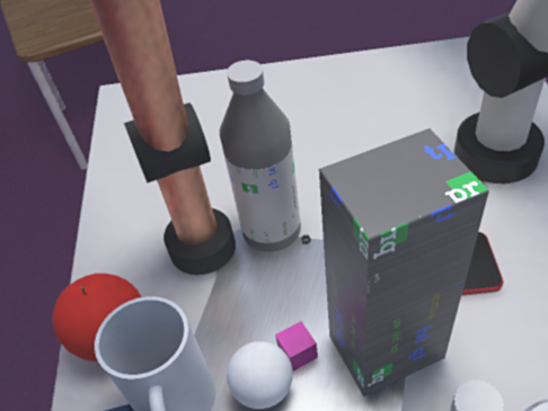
what's the real distance the box located at (397,255) to the bottle located at (259,161)
Roughly is fine. Reply in plain English. -> As the crow flies, the box located at (397,255) to the bottle located at (259,161) is 20 centimetres.
What distance is pixel (489,105) from the camera at? Roughly is fine. Reply in plain English. -> From the lens, pixel (489,105) is about 61 centimetres away.
which one is more distant the cap located at (476,408) or the bottle located at (259,161)
Reply in plain English. -> Out of the cap located at (476,408) and the bottle located at (259,161), the one further from the camera is the bottle.
Which of pixel (186,225) and the box located at (397,255) is at the greater distance from the camera? Reply in plain English. -> As for pixel (186,225) and the box located at (397,255), the farther away is pixel (186,225).
